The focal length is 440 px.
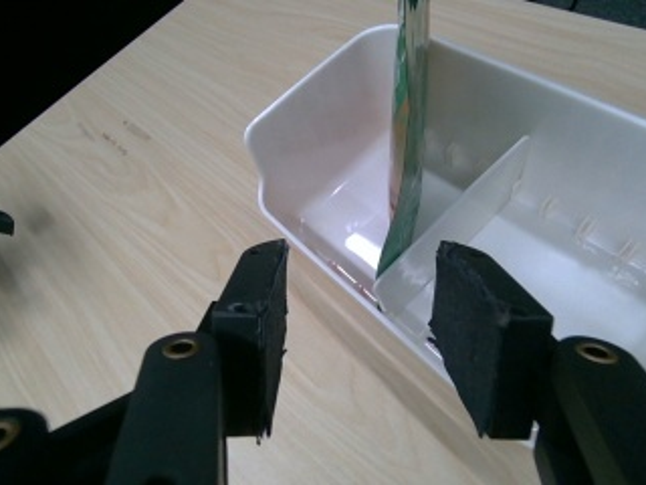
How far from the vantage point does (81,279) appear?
359 mm

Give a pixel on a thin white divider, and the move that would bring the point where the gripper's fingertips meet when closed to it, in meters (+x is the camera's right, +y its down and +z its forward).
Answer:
(467, 217), offset (0.078, -0.021, 0.148)

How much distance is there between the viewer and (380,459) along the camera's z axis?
24.3cm

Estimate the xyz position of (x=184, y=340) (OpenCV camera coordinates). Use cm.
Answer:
(-2.2, 1.6, 7.0)

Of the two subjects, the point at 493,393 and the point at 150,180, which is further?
the point at 150,180

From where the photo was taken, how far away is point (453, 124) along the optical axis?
0.292 metres

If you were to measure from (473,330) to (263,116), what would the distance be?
0.212 metres

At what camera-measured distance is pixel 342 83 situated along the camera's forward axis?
290 mm

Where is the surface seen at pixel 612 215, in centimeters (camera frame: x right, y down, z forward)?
(16.2, -1.5, 24.5)

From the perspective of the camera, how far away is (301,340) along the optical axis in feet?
0.945

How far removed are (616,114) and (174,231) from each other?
1.006ft

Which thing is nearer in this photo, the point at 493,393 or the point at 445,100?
the point at 493,393

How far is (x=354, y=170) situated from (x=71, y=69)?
0.485m

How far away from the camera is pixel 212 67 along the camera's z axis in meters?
0.458

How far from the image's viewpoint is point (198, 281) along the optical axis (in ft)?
1.083

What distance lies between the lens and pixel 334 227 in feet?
1.057

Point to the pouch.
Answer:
[406, 132]

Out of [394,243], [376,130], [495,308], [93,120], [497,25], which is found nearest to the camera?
[495,308]

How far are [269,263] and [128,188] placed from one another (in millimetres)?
355
